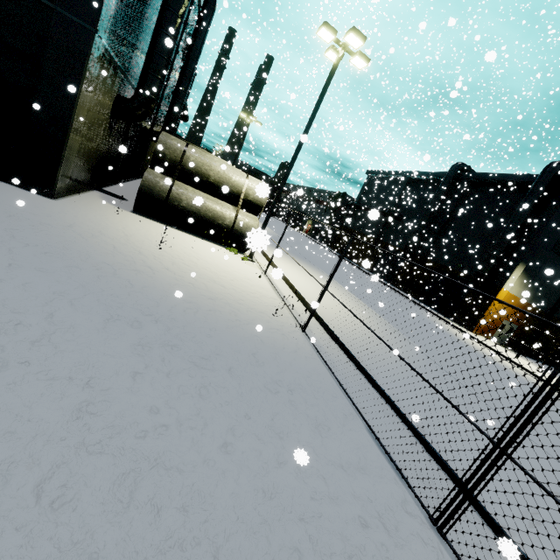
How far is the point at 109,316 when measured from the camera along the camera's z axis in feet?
15.6

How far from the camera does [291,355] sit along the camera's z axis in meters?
6.42

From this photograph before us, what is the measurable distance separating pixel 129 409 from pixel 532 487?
7.47m

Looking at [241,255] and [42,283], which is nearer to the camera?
[42,283]

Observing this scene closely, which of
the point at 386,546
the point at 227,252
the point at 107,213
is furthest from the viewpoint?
the point at 227,252

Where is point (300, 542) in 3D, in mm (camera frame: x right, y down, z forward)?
(205, 2616, 2795)

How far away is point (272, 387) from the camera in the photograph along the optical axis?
496cm

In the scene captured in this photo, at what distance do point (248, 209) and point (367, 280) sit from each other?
21.4 meters

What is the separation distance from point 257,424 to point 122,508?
6.17 feet

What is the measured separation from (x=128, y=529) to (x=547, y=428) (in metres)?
14.2

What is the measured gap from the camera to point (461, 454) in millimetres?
5418

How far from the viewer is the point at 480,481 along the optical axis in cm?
344

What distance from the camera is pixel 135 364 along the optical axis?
158 inches

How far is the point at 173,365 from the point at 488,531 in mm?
5261

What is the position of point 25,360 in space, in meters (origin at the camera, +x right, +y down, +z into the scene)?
(-2.99, 0.95, 3.30)

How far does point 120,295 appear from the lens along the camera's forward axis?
218 inches

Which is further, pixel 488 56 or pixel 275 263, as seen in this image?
pixel 275 263

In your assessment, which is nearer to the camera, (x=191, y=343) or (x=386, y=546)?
(x=386, y=546)

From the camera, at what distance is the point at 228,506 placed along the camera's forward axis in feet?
9.19

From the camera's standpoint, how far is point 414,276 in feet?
117

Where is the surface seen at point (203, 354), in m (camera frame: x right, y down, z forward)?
(-1.36, 1.32, 4.96)

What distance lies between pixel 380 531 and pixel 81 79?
486 inches

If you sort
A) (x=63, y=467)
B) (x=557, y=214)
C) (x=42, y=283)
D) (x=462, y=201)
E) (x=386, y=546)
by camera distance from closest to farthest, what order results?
(x=63, y=467) → (x=386, y=546) → (x=42, y=283) → (x=557, y=214) → (x=462, y=201)
